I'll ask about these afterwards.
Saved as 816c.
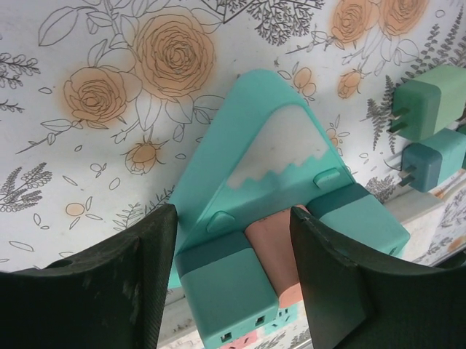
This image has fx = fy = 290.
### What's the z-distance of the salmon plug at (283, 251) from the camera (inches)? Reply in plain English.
From where the picture was taken, the salmon plug at (283, 251) is about 6 inches away.

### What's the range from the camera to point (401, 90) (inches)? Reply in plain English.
The photo places point (401, 90) at a depth of 8 inches.

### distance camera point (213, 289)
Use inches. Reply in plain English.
Relative to the camera, point (213, 289) sits at a depth of 5 inches.

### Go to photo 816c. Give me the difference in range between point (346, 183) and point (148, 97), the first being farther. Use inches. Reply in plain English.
From the camera, point (346, 183) is more distant than point (148, 97) by 1 inch.

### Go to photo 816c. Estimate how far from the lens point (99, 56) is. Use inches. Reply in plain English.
From the lens, point (99, 56) is about 5 inches away.

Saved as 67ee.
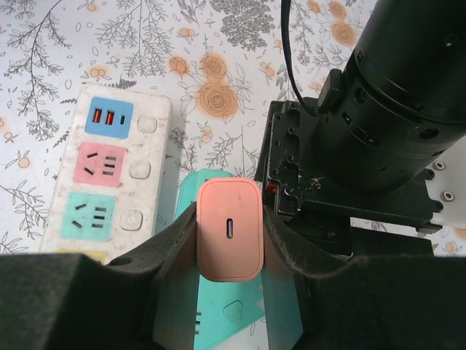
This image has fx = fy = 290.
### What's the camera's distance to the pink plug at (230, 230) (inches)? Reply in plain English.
The z-distance from the camera to the pink plug at (230, 230) is 5 inches.

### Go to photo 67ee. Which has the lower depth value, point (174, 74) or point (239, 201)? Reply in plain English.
Point (174, 74) and point (239, 201) differ in depth, and the closer of them is point (239, 201).

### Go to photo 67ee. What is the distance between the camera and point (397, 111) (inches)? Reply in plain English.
The photo places point (397, 111) at a depth of 4 inches.

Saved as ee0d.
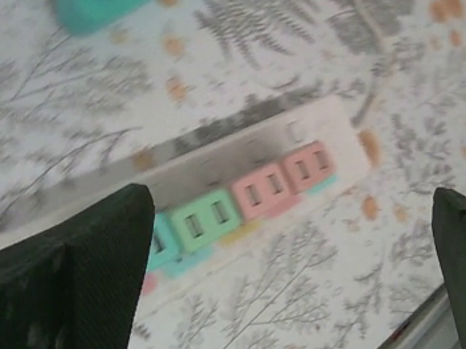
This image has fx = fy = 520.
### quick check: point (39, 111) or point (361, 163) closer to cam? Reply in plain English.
Of the two, point (39, 111) and point (361, 163), the one nearest the camera is point (39, 111).

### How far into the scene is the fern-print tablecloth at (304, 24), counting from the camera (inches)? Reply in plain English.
The depth of the fern-print tablecloth at (304, 24) is 19 inches.

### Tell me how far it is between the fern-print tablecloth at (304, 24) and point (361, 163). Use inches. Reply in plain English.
The fern-print tablecloth at (304, 24) and point (361, 163) sit about 6 inches from each other.

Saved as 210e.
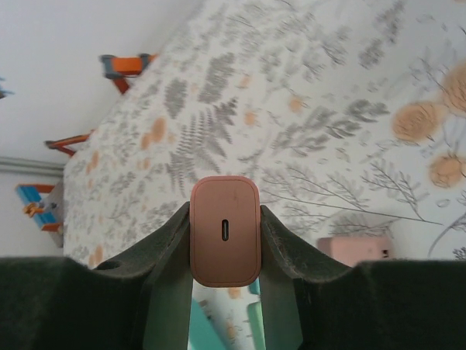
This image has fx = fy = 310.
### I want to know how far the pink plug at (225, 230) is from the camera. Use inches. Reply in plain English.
Measured from the camera, the pink plug at (225, 230) is 5 inches away.

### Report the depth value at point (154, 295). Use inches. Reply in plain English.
Measured from the camera, point (154, 295) is 3 inches away.

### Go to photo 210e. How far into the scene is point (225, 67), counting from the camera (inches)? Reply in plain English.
The estimated depth of point (225, 67) from the camera is 14 inches.

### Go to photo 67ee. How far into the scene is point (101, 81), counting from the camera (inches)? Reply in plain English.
The photo places point (101, 81) at a depth of 11 inches.

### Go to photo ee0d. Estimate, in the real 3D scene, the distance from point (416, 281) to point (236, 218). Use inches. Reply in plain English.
Taking depth into account, point (416, 281) and point (236, 218) are 10 inches apart.

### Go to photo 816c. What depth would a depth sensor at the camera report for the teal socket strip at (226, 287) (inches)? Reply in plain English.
Relative to the camera, the teal socket strip at (226, 287) sits at a depth of 5 inches.

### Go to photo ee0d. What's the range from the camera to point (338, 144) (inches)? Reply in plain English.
The estimated depth of point (338, 144) from the camera is 16 inches.

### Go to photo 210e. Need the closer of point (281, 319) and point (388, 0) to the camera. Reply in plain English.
Looking at point (281, 319) and point (388, 0), the camera sits closer to point (281, 319).

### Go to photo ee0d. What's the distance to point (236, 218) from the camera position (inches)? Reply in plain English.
The photo places point (236, 218) at a depth of 12 inches.

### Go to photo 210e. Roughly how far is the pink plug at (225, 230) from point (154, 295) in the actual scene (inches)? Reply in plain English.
The Euclidean distance from the pink plug at (225, 230) to point (154, 295) measures 2 inches.

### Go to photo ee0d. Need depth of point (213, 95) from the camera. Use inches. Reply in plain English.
In camera coordinates, point (213, 95) has a depth of 16 inches.

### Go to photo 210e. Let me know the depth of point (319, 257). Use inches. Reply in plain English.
Measured from the camera, point (319, 257) is 3 inches away.

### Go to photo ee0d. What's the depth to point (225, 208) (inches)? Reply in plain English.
Measured from the camera, point (225, 208) is 12 inches away.

